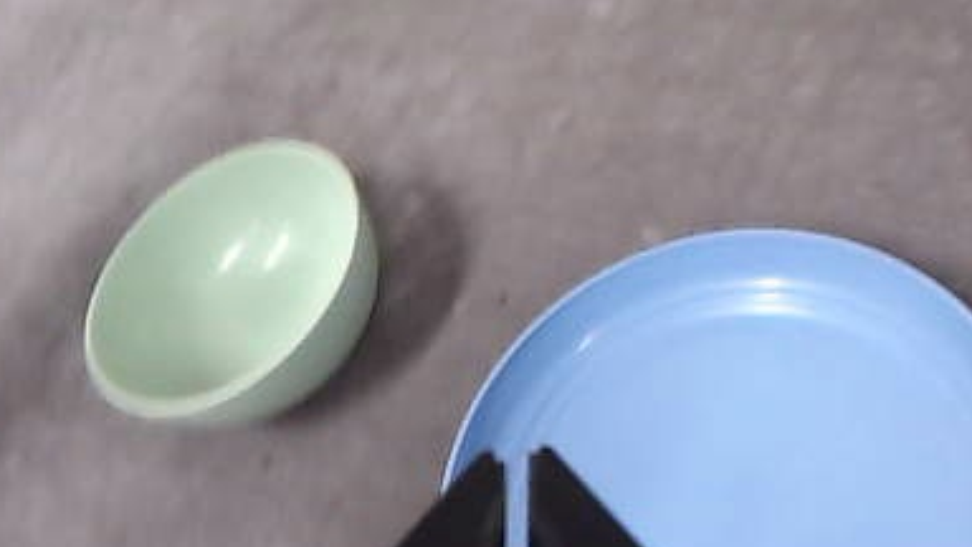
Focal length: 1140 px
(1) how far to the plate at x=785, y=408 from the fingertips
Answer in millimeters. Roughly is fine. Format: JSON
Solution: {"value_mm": 290}
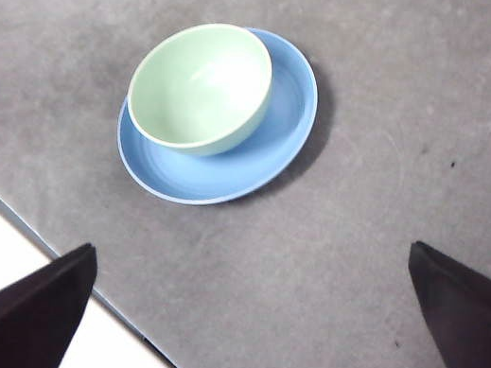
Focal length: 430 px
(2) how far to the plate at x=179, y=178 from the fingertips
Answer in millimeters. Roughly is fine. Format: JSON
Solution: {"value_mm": 285}
